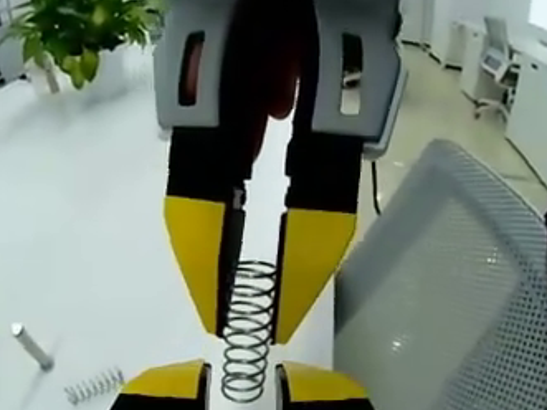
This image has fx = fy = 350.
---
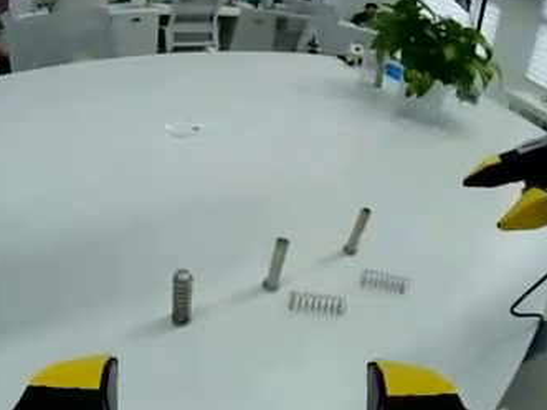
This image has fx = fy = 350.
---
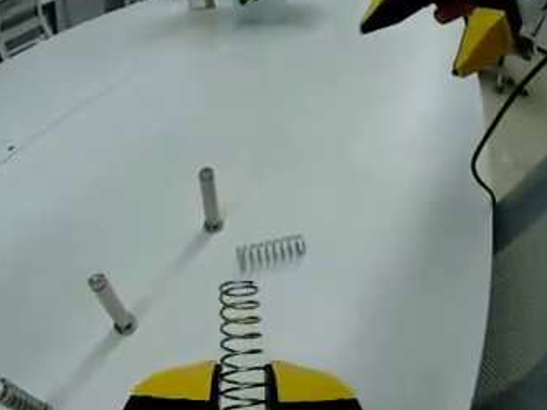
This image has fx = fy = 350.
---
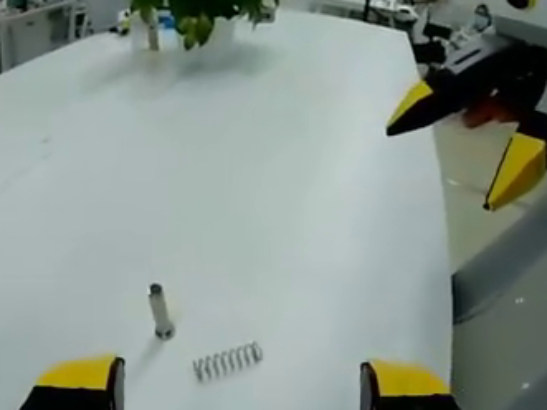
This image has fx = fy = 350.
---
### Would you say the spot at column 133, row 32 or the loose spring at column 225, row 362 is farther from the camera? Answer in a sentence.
The spot at column 133, row 32 is deeper.

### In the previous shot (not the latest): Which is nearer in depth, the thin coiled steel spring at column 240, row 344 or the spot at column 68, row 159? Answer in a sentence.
The thin coiled steel spring at column 240, row 344 is closer.

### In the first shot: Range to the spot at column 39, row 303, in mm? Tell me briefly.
Around 288mm.

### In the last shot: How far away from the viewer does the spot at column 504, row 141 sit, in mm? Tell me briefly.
2674mm.

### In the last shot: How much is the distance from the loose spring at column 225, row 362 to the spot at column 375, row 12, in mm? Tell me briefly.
Approximately 3265mm.

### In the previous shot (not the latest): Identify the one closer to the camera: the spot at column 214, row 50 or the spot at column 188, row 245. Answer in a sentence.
The spot at column 188, row 245 is in front.

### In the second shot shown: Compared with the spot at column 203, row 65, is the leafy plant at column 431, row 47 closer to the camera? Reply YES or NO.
YES.

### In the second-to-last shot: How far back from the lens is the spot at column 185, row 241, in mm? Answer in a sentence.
The depth is 280mm.

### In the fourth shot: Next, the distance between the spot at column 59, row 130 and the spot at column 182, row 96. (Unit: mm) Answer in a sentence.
They're about 239mm apart.

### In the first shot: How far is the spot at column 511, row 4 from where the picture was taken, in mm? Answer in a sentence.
I'd estimate 2666mm.

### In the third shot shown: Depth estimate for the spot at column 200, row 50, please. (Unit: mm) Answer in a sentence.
It's roughly 626mm from the lens.

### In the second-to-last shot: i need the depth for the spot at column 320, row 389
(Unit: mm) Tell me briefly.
Roughly 87mm from the viewpoint.

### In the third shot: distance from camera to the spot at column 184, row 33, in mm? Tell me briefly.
Around 726mm.

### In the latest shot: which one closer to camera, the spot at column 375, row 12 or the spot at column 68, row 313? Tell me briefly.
the spot at column 68, row 313

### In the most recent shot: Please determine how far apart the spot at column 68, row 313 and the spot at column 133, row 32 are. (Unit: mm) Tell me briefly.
approx 848mm

